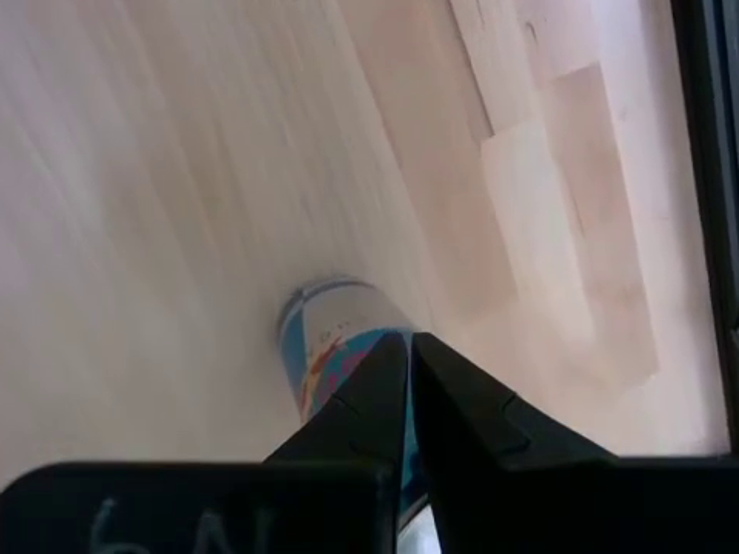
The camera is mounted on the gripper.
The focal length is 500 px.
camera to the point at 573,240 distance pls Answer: 30.4 centimeters
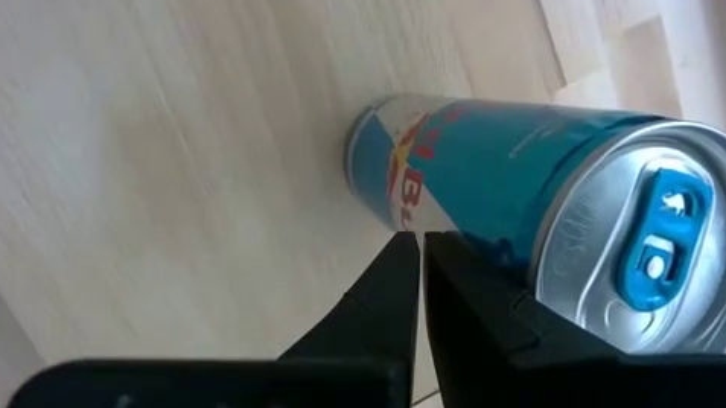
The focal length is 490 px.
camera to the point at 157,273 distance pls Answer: 19.5 centimeters
